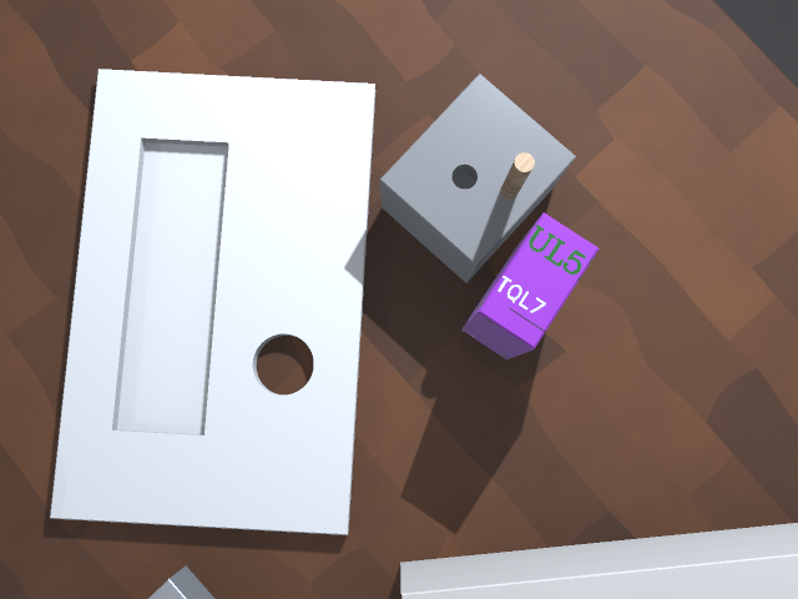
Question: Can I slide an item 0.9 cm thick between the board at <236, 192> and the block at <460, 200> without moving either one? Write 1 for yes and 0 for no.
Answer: 0

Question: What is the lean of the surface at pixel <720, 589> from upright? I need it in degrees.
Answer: ~90°

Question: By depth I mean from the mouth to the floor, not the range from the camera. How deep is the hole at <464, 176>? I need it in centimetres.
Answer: ~1.2 cm

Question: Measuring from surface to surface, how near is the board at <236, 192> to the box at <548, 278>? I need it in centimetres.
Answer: ~4.6 cm

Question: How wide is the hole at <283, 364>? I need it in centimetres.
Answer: ~2.7 cm

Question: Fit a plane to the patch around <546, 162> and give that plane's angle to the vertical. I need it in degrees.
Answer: ~90°

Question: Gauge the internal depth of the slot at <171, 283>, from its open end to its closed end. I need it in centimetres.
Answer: ~0.6 cm

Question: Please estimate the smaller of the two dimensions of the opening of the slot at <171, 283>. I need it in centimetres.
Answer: ~4.1 cm

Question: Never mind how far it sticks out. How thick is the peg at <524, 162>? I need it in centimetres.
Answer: ~0.7 cm

